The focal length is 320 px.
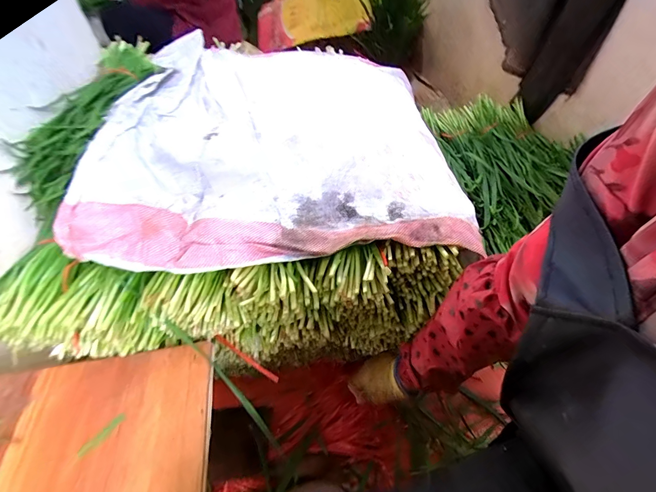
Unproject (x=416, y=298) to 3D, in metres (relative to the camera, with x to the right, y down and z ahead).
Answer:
(0.136, 0.081, 0.499)

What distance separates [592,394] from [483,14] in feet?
4.610

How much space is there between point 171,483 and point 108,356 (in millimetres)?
184

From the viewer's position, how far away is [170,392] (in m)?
0.402

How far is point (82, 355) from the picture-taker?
420 millimetres

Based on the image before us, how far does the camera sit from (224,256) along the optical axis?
1.334ft

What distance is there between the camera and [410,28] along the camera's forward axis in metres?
1.131

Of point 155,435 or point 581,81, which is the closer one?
point 155,435

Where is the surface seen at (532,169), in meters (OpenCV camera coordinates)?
(0.468, -0.174, 0.743)

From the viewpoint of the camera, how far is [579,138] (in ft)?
2.628

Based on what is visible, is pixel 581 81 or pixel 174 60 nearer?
pixel 174 60

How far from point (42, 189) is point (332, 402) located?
582 millimetres

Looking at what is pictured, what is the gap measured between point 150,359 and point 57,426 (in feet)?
0.361

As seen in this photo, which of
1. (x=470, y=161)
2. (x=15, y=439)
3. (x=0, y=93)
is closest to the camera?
(x=15, y=439)

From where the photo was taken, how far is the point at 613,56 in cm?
72.5

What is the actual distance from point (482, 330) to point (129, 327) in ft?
1.375

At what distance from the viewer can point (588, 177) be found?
0.225 meters

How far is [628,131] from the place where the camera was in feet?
0.626

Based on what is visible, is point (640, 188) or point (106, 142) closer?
point (640, 188)

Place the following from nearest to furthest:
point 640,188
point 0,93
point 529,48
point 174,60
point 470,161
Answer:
1. point 640,188
2. point 0,93
3. point 174,60
4. point 470,161
5. point 529,48

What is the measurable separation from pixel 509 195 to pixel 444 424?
0.504 metres

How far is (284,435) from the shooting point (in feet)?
1.939

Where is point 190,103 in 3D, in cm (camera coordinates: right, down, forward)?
(-22.7, -23.5, 53.4)
